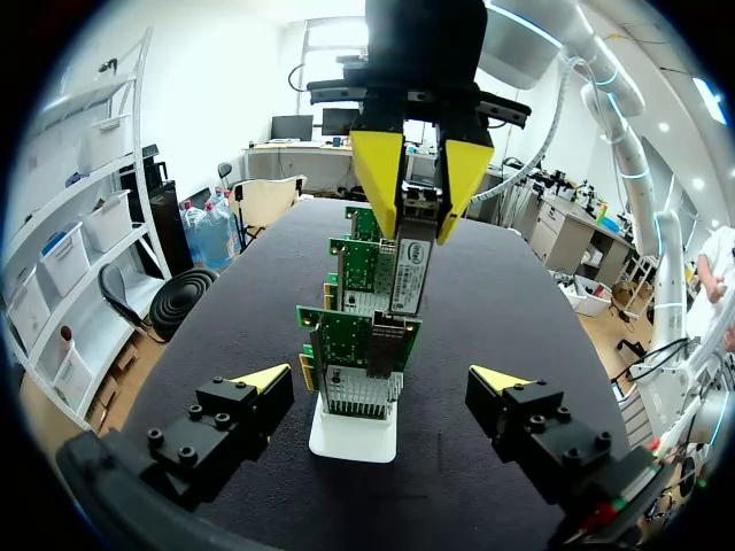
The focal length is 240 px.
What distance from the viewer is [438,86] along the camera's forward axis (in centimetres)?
10.5

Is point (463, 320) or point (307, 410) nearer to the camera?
point (307, 410)

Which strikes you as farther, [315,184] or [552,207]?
[315,184]

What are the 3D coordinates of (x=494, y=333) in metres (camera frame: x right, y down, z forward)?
(0.171, 0.078, 0.323)

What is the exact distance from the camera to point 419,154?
2256 millimetres

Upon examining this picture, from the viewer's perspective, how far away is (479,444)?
0.190 metres

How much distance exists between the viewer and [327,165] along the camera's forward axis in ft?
9.022

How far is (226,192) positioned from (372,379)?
81.24 inches

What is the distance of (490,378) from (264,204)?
1.504 m

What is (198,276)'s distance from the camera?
0.685 metres

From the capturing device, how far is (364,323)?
12.5 cm

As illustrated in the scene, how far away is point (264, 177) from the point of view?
2644mm

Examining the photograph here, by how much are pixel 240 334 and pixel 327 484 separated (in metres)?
0.207

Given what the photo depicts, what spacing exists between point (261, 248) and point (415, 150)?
7.785 feet

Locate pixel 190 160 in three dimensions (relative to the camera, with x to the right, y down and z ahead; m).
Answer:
(-1.702, -1.090, 1.476)

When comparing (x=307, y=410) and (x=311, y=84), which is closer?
(x=311, y=84)

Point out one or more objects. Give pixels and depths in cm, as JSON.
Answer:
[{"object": "end card", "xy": [346, 350], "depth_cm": 13.6}, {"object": "module", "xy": [410, 258], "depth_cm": 9.2}]

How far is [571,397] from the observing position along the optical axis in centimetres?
22.7
